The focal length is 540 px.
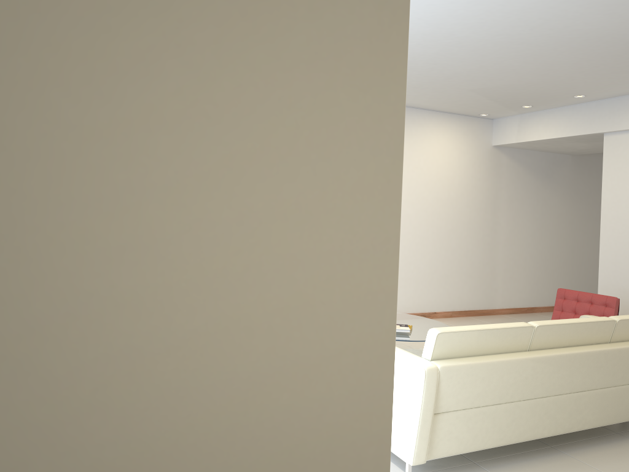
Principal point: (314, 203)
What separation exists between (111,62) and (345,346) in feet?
2.13

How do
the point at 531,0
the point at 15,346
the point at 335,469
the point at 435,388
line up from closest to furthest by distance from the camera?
the point at 15,346 < the point at 335,469 < the point at 435,388 < the point at 531,0

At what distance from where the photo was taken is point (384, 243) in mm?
1072

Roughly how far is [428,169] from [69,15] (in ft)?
25.5

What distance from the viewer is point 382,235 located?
107 centimetres

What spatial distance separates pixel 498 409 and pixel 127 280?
3060mm

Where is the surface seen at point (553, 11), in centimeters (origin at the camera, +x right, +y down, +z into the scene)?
(185, -148, 421)

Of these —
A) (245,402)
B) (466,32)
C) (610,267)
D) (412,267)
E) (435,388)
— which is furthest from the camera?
(412,267)

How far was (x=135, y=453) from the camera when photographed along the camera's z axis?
0.87 m

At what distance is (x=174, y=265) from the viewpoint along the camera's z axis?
0.90 metres

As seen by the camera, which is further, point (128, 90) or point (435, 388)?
point (435, 388)

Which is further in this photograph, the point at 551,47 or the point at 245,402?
the point at 551,47

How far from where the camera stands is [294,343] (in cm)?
99

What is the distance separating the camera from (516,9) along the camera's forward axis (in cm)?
419

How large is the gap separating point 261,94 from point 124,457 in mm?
637

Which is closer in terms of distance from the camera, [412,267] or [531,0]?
[531,0]

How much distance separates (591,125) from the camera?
7237 millimetres

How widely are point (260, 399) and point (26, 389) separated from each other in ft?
1.22

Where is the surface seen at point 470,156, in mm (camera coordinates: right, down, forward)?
(2480, -755, 8659)

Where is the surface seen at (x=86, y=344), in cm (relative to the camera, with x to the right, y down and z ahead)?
(-35, 22, 84)

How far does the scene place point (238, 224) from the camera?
942mm

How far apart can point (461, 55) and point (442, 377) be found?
3.50m

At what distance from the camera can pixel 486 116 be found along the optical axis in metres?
8.65
